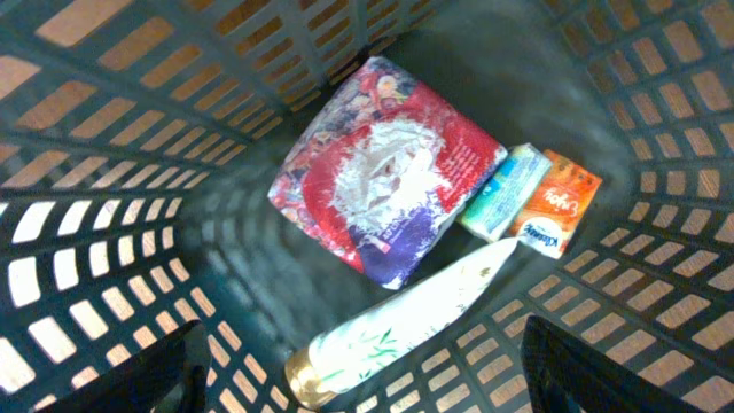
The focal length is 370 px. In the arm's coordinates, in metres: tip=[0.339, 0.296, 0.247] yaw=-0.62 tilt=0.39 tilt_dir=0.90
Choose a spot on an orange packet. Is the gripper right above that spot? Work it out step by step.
Orange packet: at (544, 225)
Going straight down, the gripper lands at: (360, 238)
Offset right in the picture ≈ 0.145 m
Offset up in the picture ≈ 0.007 m
Picture right, in the arm's axes = (cos(yaw), sin(yaw)) = (cos(-0.62), sin(-0.62)) = (0.814, -0.581)
Picture up, in the arm's axes = (-sin(yaw), cos(yaw)) = (0.581, 0.814)
Move = offset right · picture right + offset up · picture up = 0.145 · (0.814, -0.581) + 0.007 · (0.581, 0.814) = (0.122, -0.079) m
New position = tip + move = (0.339, 0.296) + (0.122, -0.079) = (0.461, 0.217) m
Length of the move = √(0.122² + (-0.079)²) = 0.145 m
Lined up (within 0.02 m)? 0.145 ≥ 0.02, so no
